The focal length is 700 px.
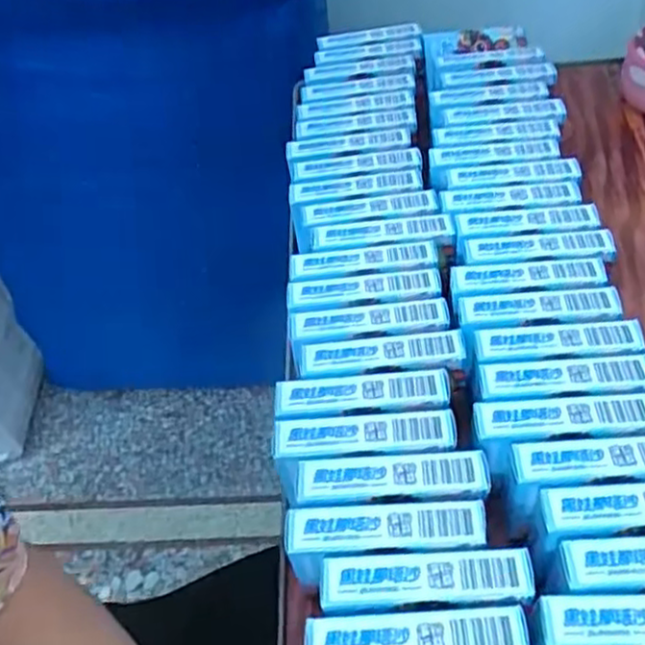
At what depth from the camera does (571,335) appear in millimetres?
383

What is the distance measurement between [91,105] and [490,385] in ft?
2.28

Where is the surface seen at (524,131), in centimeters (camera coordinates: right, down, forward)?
(14.8, -14.0, 49.4)

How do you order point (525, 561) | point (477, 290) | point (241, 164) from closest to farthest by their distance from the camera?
point (525, 561) → point (477, 290) → point (241, 164)

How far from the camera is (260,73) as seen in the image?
79.0 centimetres

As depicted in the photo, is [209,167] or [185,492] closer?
[209,167]

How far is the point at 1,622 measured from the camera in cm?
29.2

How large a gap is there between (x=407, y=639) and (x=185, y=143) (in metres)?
0.78

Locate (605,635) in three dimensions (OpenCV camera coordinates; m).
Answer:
(0.116, 0.128, 0.290)

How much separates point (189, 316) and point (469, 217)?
0.86 metres

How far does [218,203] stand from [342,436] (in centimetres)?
74.9

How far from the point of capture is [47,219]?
106.6 centimetres

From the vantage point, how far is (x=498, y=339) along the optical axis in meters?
0.39

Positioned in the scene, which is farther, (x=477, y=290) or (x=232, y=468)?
(x=232, y=468)

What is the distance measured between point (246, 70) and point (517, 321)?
1.724ft

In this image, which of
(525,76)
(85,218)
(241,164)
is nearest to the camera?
(525,76)

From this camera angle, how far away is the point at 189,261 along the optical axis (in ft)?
3.80

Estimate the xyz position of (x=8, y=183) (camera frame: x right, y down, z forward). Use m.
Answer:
(-0.440, -0.197, 0.991)

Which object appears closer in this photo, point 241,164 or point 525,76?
point 525,76

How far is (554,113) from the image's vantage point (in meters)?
0.51

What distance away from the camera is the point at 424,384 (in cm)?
37.4

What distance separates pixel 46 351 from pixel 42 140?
1.505 feet

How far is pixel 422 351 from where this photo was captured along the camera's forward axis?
38.9 cm
